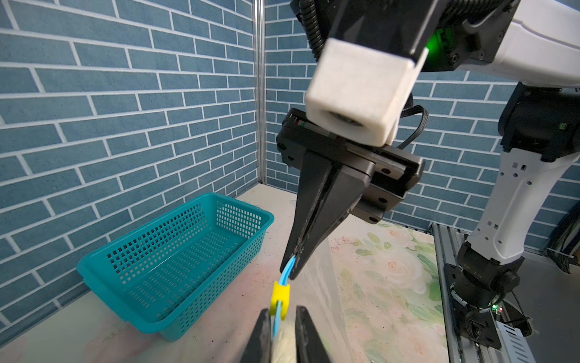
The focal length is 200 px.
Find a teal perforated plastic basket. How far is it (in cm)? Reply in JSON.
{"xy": [160, 274], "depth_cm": 50.3}
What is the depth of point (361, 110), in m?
0.062
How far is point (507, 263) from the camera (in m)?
0.356
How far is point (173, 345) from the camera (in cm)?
37.7
